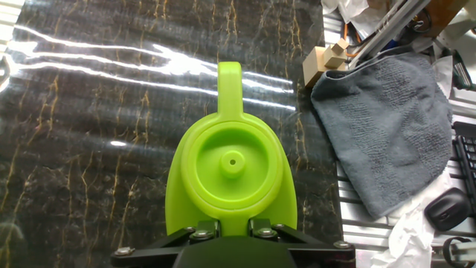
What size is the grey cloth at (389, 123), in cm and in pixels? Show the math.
Real span: about 27.1 cm
Edge pixels: (362, 66), (422, 189)
Apparent span = sqrt((422 - 362)^2 + (189 - 66)^2) = 137 px
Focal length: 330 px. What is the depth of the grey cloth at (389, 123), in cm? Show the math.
Distance = focal length * real span / apparent span = 330 * 27.1 / 137 = 65.3 cm
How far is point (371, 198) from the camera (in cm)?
61.0
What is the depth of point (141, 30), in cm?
65.1
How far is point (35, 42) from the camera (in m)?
0.58
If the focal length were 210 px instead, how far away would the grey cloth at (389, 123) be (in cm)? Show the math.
Distance = focal length * real span / apparent span = 210 * 27.1 / 137 = 41.5 cm
